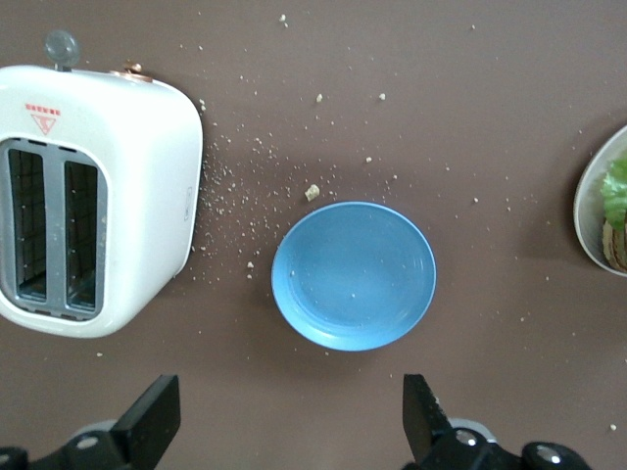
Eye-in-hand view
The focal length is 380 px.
Q1. Please report the distance between the lens and the point at <164, 377>. Report lengths in mm. Roughly is fine. Tell me briefly.
A1. About 142 mm from the camera.

Q2. Roughly how far is the point at <547, 160> from the point at <164, 377> in the actual scene? Report lengths in mm. Roughly is fine. Tell me briefly.
A2. Best guess: 452 mm.

Q3. How far is the point at <203, 54> from me, looking through this camera? Report lengths in mm. Roughly is fine. Answer in a sentence.
A3. I'd say 400 mm.

Q4. Am I right that the point at <483, 378> is closer to the camera than the point at <447, 232>, or not?
A4. no

Q5. I'd like the distance from the camera to the point at <510, 371>. Report lengths in mm. Roughly is fine. Tell me briefly.
A5. Around 527 mm.

